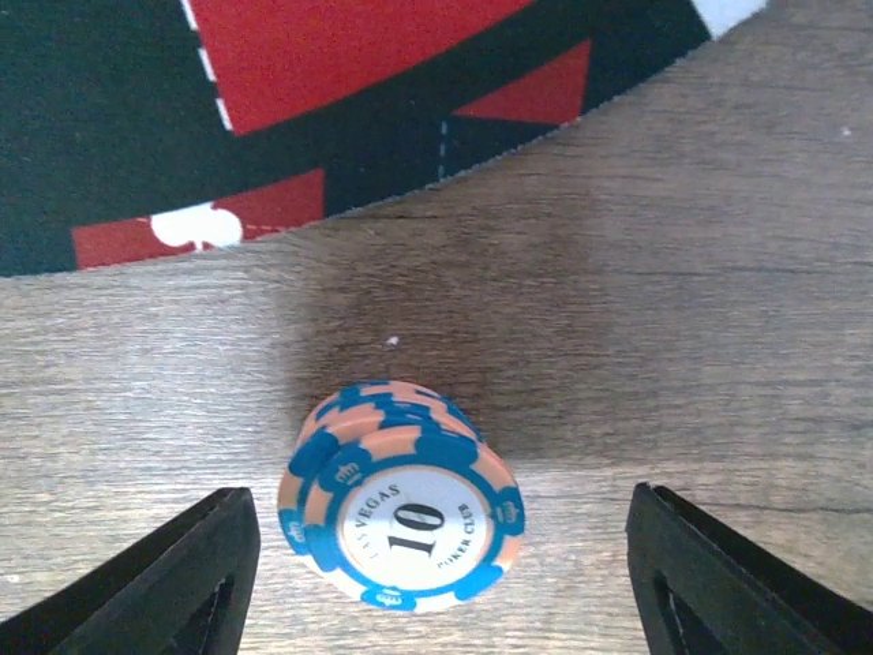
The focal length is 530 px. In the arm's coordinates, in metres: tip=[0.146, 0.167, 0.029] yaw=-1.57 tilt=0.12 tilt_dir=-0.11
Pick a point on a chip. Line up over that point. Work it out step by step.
Chip: at (413, 517)
Going straight down, the gripper lands at: (442, 519)
Offset right in the image ~ -0.005 m
Offset up in the image ~ 0.003 m
Image right, in the arm's axes = (cos(yaw), sin(yaw)) = (cos(-1.57), sin(-1.57)) = (0.001, -1.000)
Image up, in the arm's axes = (-sin(yaw), cos(yaw)) = (1.000, 0.001)
Move = offset right * image right + offset up * image up = -0.005 * (0.001, -1.000) + 0.003 * (1.000, 0.001) = (0.003, 0.005) m
Goal = tip + move = (0.146, 0.167) + (0.003, 0.005) = (0.149, 0.172) m
Distance to move = sqrt(0.003**2 + 0.005**2) = 0.006 m
Lined up before the move (within 0.02 m)? 0.006 < 0.02, so yes
